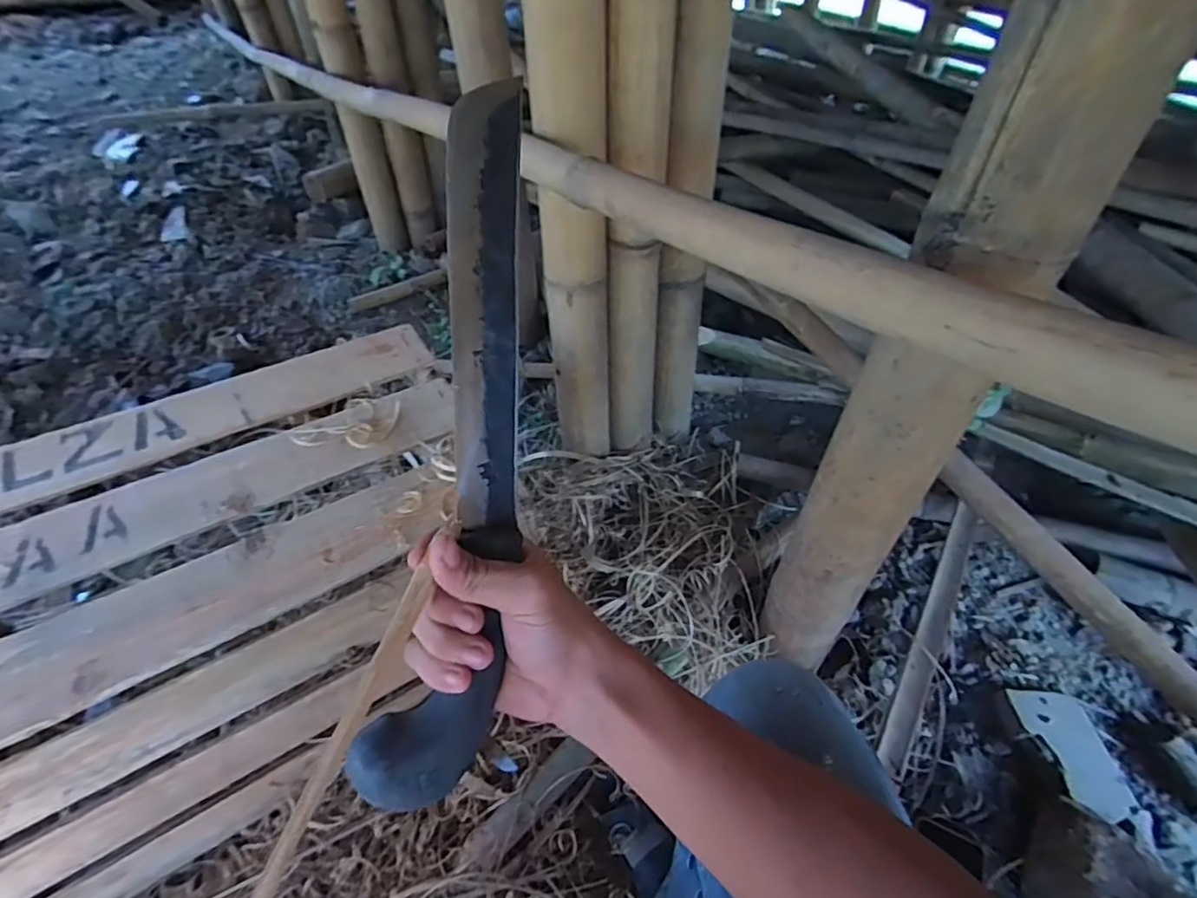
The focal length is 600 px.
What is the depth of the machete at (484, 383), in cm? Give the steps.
Edge pixels: (519, 84), (399, 812)
Actual size ≈ 40.5 cm
Size in the image = √((519 - 399)² + (812 - 84)²) = 738 px
Distance = focal length × actual size / size in the image = 600 × 40.5 / 738 = 32.9 cm
